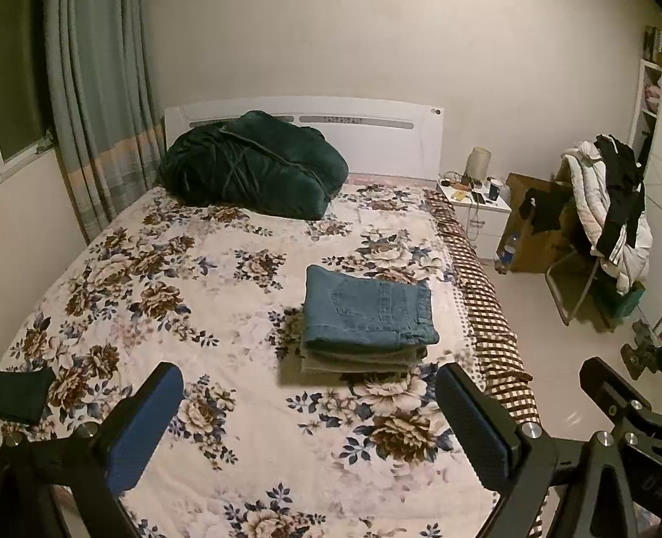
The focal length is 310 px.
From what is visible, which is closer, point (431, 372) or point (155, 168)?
point (431, 372)

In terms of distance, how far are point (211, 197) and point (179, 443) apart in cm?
110.7

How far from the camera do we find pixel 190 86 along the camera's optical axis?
1.582 m

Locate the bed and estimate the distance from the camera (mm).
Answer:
(254, 460), 570 mm

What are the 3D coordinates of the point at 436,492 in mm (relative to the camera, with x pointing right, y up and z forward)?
(236, -480, 516)

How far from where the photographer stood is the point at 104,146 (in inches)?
48.51

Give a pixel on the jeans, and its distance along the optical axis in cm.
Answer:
[368,315], 68.8 cm

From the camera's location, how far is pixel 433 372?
29.17 inches

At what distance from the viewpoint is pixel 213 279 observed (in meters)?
0.998

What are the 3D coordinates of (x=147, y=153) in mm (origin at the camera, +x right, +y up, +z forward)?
(-1161, 753, 1636)

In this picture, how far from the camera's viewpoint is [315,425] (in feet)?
2.101

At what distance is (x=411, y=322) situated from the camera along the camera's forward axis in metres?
0.690

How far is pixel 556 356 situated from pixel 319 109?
6.681 ft

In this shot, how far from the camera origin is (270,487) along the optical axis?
0.529 meters

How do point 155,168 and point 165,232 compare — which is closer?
point 165,232

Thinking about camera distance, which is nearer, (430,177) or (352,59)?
(352,59)

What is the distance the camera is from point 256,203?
1349 millimetres

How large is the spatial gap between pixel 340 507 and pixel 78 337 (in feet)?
2.966

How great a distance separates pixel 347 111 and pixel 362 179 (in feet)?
1.417
